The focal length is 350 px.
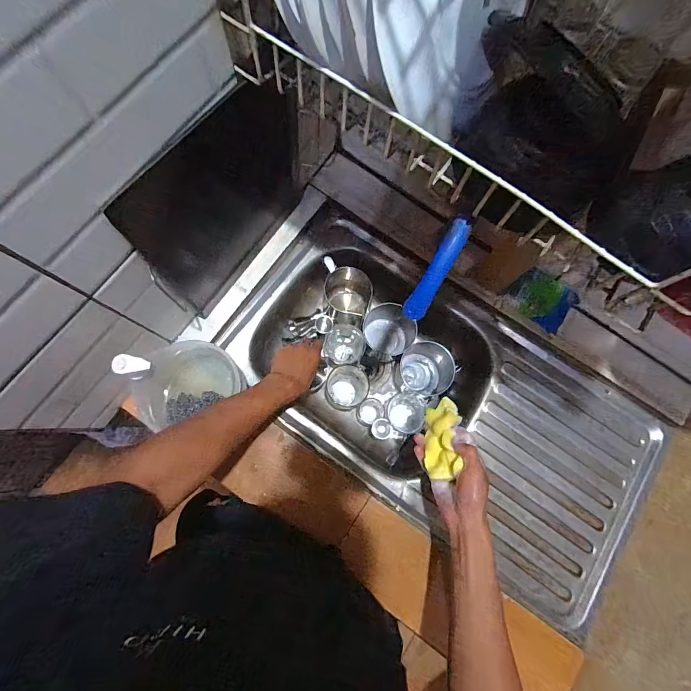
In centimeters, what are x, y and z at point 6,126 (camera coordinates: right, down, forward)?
(-22.8, -14.8, 23.4)

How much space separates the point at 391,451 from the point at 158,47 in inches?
25.52

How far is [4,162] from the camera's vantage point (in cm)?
24.5

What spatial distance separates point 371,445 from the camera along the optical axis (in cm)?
69.0

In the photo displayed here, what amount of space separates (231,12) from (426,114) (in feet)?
0.683

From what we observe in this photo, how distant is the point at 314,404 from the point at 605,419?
53.6cm

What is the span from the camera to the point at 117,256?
0.375m

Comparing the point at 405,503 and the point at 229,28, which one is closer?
the point at 229,28

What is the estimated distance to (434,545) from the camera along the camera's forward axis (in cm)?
54.3

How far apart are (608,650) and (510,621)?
148mm

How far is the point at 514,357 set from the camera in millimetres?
643

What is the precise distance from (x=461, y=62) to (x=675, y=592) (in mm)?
808

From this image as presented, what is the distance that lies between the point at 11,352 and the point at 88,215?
0.153m

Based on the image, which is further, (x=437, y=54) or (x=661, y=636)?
(x=661, y=636)

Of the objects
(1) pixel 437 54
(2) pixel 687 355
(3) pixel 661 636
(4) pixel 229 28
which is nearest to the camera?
(1) pixel 437 54

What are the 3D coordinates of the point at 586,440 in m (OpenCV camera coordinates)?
(0.433, 0.171, 0.625)

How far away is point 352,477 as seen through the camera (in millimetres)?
564

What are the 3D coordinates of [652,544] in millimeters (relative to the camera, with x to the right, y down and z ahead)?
(509, 331, 577)

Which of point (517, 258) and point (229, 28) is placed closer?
point (229, 28)

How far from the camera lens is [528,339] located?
646 mm

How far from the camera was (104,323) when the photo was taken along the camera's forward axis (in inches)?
16.63

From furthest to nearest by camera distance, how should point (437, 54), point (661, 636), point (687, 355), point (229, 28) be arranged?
point (687, 355), point (661, 636), point (229, 28), point (437, 54)

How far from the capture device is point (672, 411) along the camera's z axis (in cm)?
60.8
